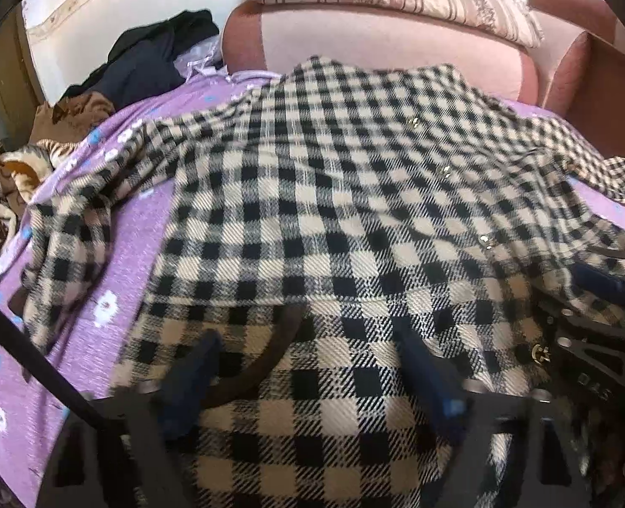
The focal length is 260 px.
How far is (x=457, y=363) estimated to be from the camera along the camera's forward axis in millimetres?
100

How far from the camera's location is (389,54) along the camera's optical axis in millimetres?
404

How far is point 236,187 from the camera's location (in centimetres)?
17.0

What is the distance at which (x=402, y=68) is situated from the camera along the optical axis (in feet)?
1.380

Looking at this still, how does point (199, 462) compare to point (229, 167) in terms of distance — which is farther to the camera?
point (229, 167)

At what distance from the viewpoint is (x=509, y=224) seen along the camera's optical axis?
0.153m

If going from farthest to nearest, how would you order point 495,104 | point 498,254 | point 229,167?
point 495,104 > point 229,167 > point 498,254

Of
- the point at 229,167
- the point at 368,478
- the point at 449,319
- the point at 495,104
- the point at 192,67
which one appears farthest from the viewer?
the point at 192,67

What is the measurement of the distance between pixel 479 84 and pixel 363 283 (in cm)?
61.9

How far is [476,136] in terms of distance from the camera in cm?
24.7

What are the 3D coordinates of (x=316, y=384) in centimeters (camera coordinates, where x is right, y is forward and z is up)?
(0.2, 10.4, -5.7)

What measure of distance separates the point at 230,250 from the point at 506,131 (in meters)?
0.361

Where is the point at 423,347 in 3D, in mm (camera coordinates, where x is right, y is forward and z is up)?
(45, 95, -38)

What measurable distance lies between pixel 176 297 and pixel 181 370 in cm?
5.9

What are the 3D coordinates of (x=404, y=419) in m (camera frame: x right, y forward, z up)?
(0.041, 0.093, -0.073)

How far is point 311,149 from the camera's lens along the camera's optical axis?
210 mm

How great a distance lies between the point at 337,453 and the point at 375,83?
34.2cm

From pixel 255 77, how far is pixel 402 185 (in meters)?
0.444

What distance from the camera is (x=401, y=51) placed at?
39.5cm

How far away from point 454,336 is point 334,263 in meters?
0.075

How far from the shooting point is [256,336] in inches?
4.67

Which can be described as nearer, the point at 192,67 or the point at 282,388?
the point at 282,388

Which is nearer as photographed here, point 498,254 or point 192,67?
point 498,254
